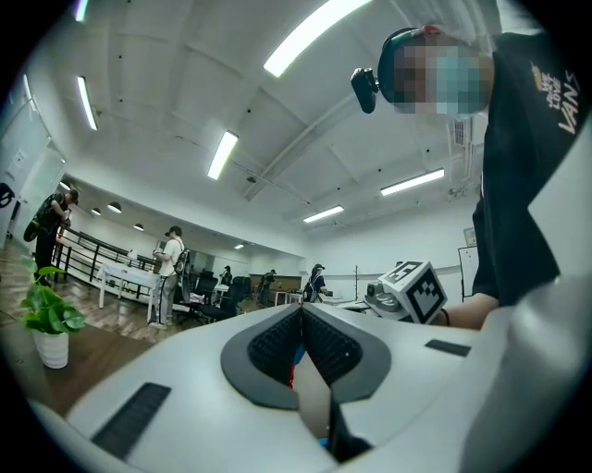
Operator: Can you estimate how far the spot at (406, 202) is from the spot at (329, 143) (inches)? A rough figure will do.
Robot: 97 in
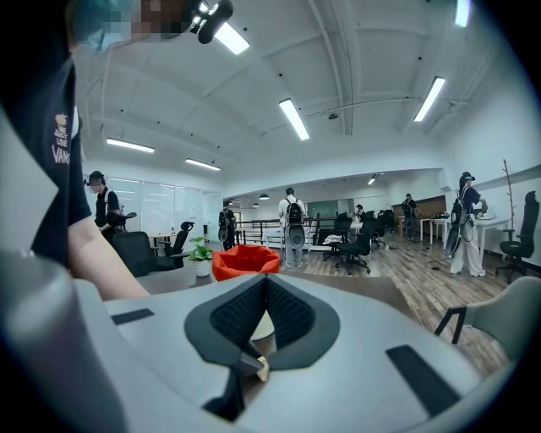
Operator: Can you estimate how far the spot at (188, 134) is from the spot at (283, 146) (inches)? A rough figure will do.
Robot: 125 in
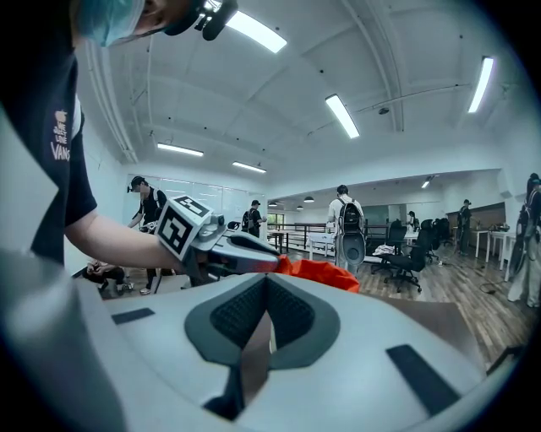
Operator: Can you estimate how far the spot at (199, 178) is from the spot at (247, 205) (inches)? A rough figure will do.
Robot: 87 in
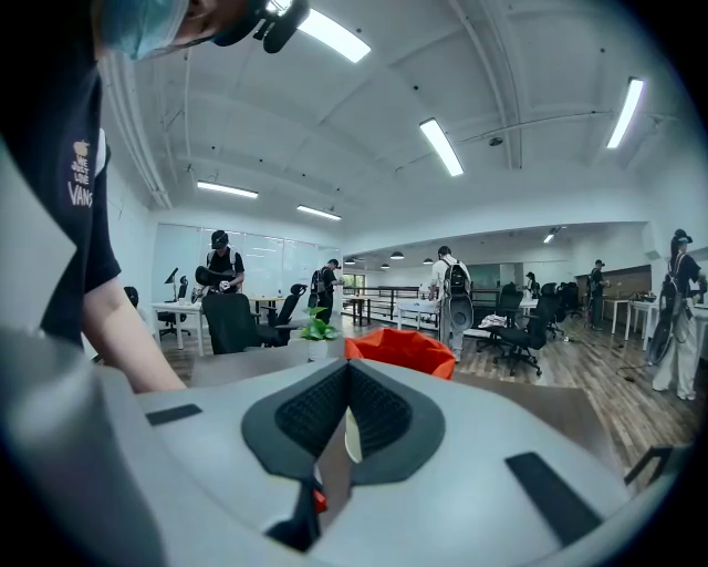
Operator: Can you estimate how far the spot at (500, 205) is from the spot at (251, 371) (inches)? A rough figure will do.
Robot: 167 in
